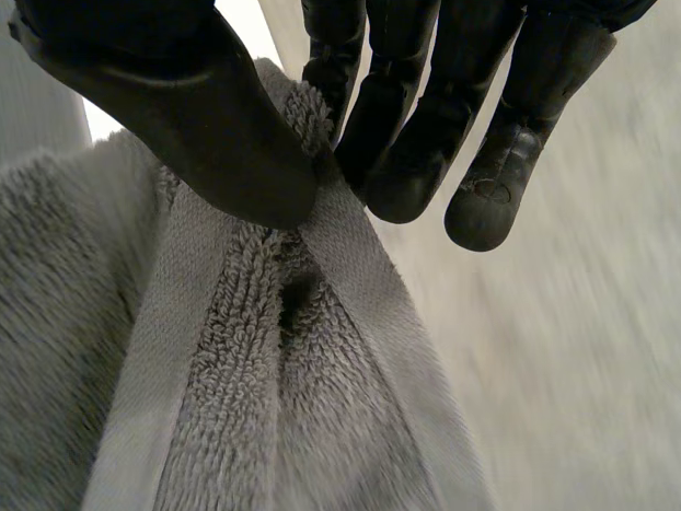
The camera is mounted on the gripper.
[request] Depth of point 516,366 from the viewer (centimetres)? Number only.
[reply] 54.9
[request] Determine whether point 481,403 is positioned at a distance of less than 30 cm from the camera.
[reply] No.
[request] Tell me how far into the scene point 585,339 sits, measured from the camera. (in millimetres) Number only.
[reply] 515
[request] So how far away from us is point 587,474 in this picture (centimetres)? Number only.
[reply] 51.0
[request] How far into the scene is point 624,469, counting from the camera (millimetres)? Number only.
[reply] 494
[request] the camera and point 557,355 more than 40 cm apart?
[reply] Yes.
